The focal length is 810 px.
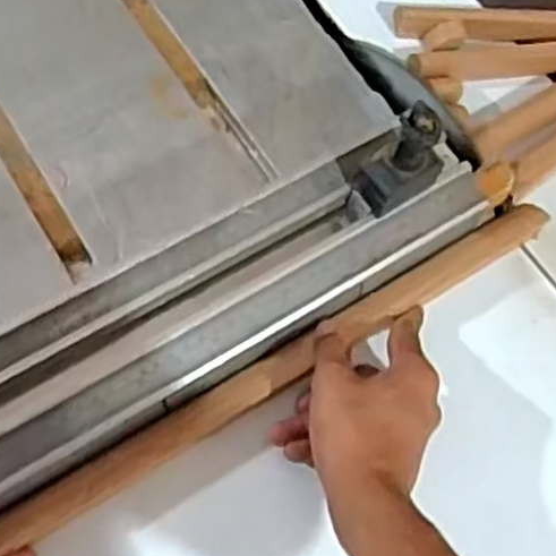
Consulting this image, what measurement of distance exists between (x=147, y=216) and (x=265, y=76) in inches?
6.00

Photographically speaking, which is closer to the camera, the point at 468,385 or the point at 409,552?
the point at 409,552

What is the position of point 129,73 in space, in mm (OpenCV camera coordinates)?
(-116, -161, 617)

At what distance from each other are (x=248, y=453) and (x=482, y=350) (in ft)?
0.58

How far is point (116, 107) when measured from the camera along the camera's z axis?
0.60 m

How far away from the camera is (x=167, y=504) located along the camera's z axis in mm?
483

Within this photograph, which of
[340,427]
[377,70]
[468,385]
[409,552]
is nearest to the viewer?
[409,552]

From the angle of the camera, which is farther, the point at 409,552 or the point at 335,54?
the point at 335,54

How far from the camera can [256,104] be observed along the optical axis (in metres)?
0.61

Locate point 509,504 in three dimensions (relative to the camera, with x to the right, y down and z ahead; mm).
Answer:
(143, 140, 522)

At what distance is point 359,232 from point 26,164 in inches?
9.69

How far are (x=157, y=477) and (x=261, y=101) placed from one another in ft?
0.96

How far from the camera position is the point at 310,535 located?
488 millimetres

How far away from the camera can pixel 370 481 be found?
427 mm

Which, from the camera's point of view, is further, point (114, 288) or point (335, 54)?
point (335, 54)

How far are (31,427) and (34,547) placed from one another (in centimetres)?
7.1

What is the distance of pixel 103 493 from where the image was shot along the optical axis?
47.5 centimetres

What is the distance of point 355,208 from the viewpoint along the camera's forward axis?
0.53 meters

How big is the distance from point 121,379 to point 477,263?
0.26 metres

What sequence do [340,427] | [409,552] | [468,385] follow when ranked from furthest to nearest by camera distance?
1. [468,385]
2. [340,427]
3. [409,552]

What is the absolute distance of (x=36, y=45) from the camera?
0.61 meters

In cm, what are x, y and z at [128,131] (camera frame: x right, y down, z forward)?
(-11.3, -11.0, 59.5)

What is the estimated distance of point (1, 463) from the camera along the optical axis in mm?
437
